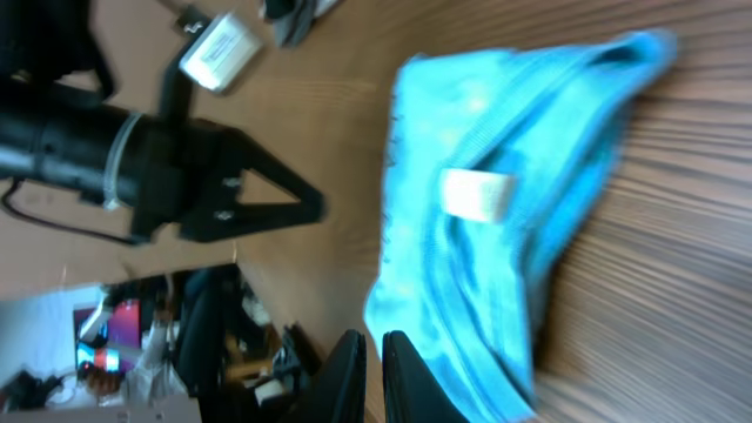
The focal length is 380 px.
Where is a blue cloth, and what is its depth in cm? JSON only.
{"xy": [510, 112], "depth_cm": 19.9}
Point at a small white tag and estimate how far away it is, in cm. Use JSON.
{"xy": [476, 192], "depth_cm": 21.1}
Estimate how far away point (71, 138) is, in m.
0.20
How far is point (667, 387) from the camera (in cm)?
18.2
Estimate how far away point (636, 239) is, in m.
0.19
